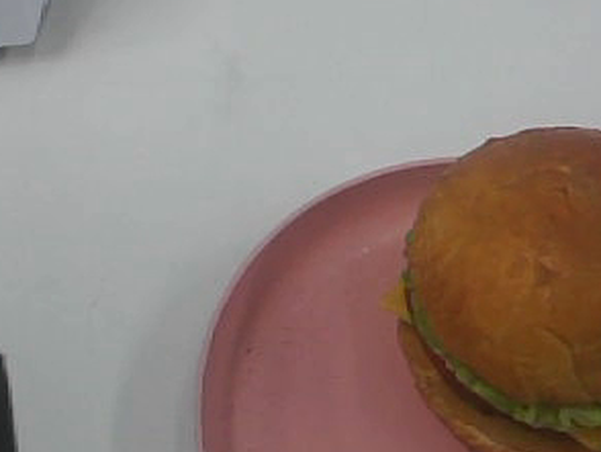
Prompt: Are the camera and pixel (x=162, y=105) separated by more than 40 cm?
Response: yes

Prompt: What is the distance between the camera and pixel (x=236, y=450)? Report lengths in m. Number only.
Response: 0.365

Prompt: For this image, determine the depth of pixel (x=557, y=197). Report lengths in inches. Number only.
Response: 12.5

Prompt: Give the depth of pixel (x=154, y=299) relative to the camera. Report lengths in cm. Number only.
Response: 42.3

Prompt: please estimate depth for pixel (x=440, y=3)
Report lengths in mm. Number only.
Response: 534

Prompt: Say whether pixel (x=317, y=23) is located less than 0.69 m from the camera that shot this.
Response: yes

